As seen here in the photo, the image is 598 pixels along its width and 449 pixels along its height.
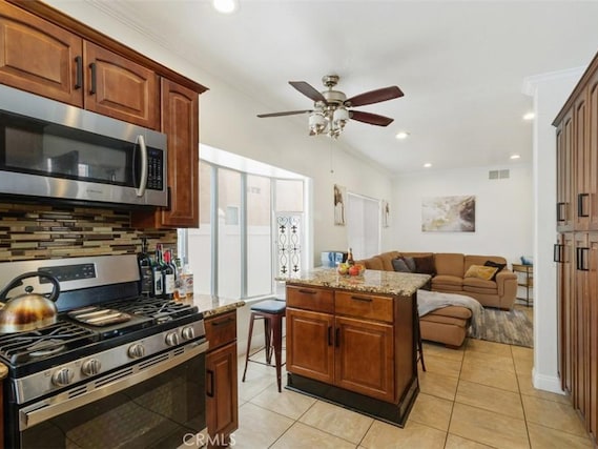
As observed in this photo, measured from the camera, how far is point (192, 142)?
210cm

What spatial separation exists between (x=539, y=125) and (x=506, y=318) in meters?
3.35

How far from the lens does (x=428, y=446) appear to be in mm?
2022

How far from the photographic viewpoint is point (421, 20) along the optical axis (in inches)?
80.2

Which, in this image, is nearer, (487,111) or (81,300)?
(81,300)

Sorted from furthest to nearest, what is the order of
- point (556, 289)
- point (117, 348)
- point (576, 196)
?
1. point (556, 289)
2. point (576, 196)
3. point (117, 348)

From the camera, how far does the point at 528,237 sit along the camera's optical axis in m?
6.36

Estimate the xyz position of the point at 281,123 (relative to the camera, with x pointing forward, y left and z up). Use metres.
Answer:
(3.64, 0.21, 1.15)

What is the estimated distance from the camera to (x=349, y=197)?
561 centimetres

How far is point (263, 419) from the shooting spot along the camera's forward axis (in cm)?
229

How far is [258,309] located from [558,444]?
2241mm

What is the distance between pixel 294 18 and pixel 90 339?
2067 mm

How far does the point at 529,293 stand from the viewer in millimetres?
6017

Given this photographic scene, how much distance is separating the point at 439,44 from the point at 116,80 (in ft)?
7.02

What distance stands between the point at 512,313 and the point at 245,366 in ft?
14.9

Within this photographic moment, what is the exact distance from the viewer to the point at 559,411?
2.39 metres

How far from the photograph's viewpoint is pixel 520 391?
2687mm

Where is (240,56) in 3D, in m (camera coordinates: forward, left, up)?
(2.45, 0.45, 1.29)

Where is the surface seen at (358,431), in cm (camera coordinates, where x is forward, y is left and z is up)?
(216, -40, -140)

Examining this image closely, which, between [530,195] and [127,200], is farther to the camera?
[530,195]

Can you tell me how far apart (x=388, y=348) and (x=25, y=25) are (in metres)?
2.61

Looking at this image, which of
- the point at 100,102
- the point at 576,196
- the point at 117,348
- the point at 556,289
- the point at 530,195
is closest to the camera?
the point at 117,348

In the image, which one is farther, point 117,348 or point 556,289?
point 556,289
